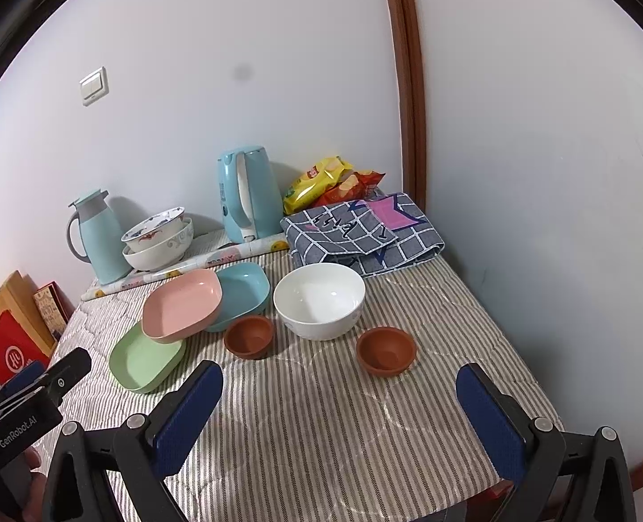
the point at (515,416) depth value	5.9 cm
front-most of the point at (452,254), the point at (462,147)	The point at (462,147)
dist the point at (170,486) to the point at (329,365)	26.0 cm
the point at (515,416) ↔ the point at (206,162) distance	73.7 cm
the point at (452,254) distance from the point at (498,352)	39.7 cm
